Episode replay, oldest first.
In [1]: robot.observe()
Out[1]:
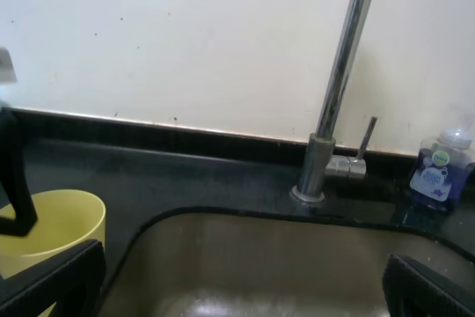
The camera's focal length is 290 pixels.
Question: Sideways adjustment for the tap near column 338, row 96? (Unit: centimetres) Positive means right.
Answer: 10.5

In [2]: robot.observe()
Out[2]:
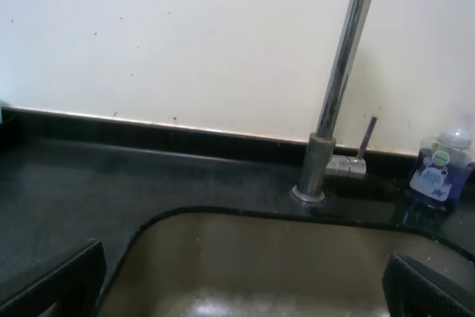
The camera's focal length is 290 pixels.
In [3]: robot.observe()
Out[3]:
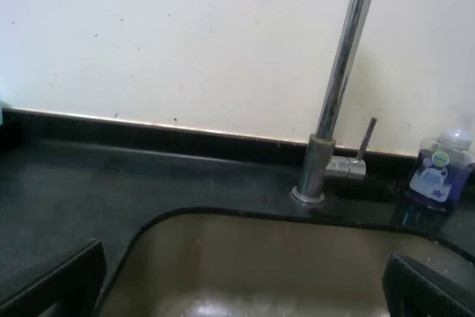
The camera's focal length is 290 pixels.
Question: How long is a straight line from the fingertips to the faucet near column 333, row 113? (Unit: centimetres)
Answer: 34.0

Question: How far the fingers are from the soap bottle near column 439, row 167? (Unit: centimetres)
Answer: 44.8

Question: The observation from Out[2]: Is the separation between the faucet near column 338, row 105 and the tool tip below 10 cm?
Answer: No

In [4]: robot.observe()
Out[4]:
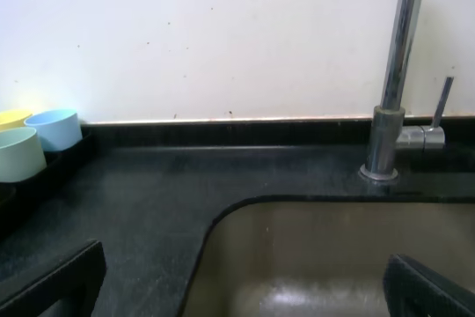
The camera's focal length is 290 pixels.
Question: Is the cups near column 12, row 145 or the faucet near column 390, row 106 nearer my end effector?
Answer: faucet

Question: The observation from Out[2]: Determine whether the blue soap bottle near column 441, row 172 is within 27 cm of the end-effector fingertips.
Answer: No

